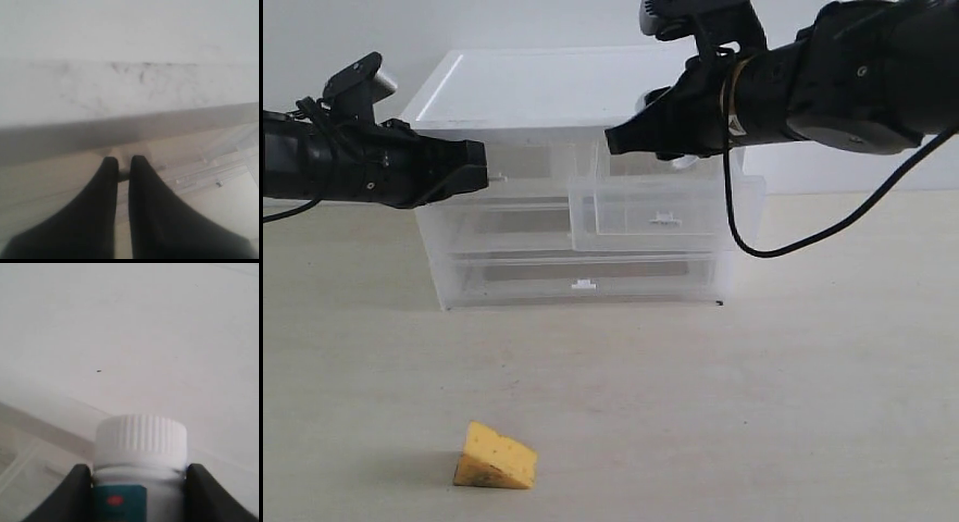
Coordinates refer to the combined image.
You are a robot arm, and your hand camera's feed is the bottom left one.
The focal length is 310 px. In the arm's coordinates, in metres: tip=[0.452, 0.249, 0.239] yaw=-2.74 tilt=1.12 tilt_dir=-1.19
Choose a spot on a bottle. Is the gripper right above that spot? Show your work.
Bottle: pixel (140, 499)
Where the gripper would land: (138, 486)
Error right in the picture ≈ -0.001 m
Error up in the picture ≈ -0.016 m
Picture right, in the arm's axes = (cos(yaw), sin(yaw)) = (cos(-2.74), sin(-2.74)) = (-0.920, -0.391)
Picture up, in the arm's axes = (-sin(yaw), cos(yaw)) = (0.391, -0.920)
Move = error right * picture right + error up * picture up = -0.001 * (-0.920, -0.391) + (-0.016) * (0.391, -0.920) = (-0.005, 0.015) m
Target = tip + move = (0.452, 0.249) + (-0.005, 0.015) = (0.447, 0.264) m
Length of the move = sqrt((-0.005)^2 + 0.015^2) = 0.016 m
Lined up (within 0.02 m)? 0.016 < 0.02, so yes
